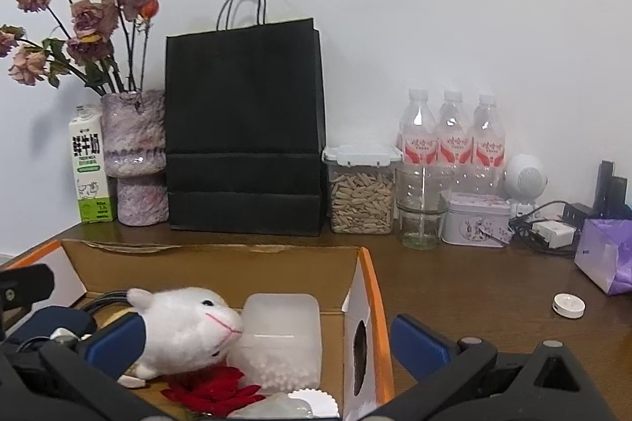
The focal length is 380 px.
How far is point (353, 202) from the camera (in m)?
0.56
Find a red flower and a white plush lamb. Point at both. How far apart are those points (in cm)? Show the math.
Red flower: pixel (211, 389), depth ≈ 20.9 cm
White plush lamb: pixel (191, 328), depth ≈ 19.1 cm
Gap in the image plane ≈ 4.4 cm
Depth gap = 20.9 − 19.1 = 1.8 cm
Straight-line distance = √(gap in the image plane² + depth gap²) = √(4.4² + 1.8²) = 4.8 cm
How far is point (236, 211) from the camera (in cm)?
59.6
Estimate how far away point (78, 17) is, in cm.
45.0
